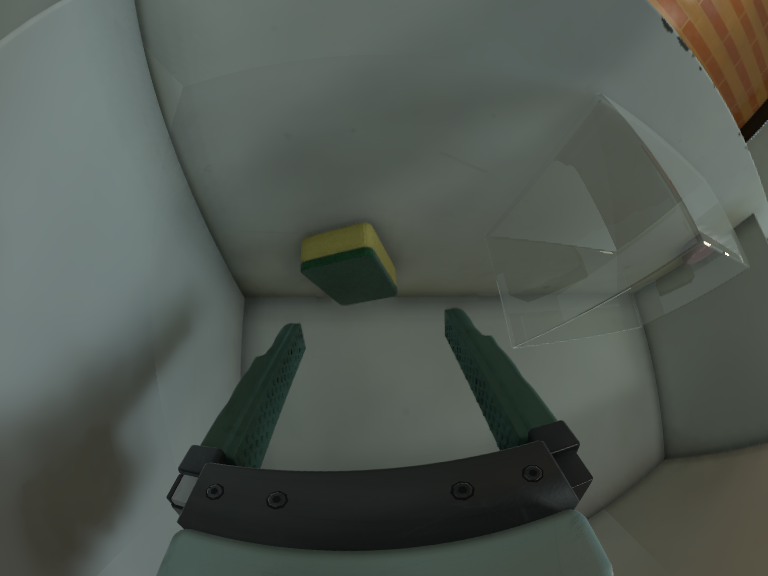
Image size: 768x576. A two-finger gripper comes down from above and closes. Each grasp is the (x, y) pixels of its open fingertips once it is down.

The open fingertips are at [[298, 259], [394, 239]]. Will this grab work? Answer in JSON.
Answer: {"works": true}

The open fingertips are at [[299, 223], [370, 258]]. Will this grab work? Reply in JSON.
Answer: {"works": false, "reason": "finger_hits_object"}

